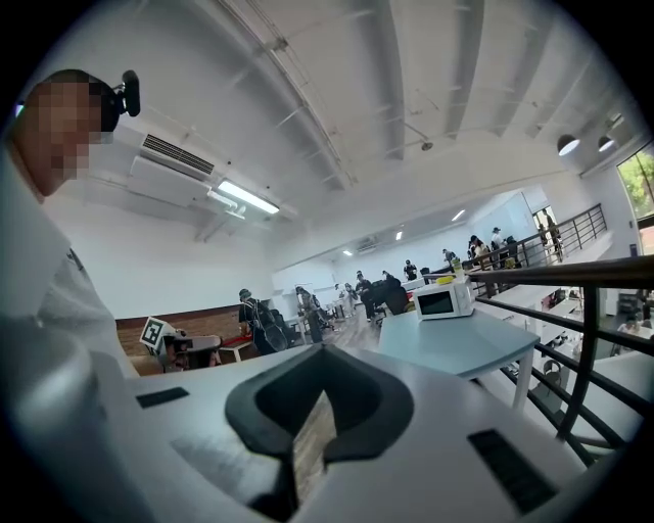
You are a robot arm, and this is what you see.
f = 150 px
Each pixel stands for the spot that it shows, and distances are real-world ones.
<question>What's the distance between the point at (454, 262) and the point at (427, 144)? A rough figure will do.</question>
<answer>2.0 m</answer>
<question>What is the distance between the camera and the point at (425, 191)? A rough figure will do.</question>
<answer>2.7 m</answer>
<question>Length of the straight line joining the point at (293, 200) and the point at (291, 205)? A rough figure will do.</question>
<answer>0.2 m</answer>
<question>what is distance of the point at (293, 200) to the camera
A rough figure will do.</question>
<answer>3.3 m</answer>
